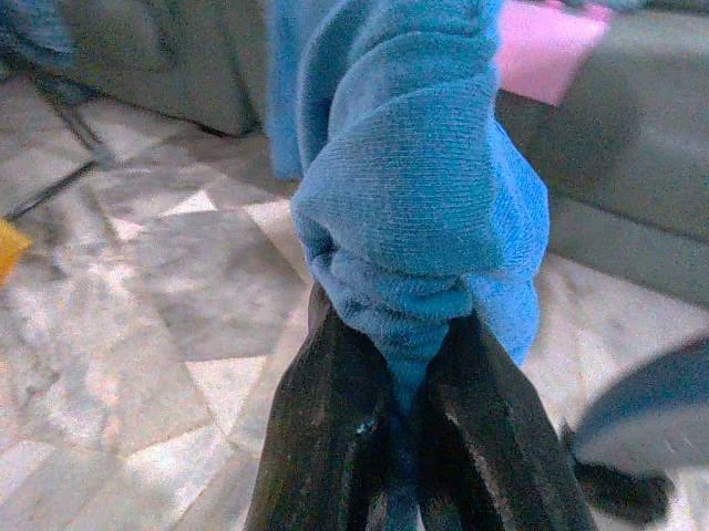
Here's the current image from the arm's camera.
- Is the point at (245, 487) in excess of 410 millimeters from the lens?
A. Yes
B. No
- A
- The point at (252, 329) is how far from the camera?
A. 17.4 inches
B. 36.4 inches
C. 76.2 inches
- B
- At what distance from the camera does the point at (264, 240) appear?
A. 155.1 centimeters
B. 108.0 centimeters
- B
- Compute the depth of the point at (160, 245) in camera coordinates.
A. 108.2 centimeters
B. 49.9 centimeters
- A
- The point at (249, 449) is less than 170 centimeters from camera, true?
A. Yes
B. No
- A
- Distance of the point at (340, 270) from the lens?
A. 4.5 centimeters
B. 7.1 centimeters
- B
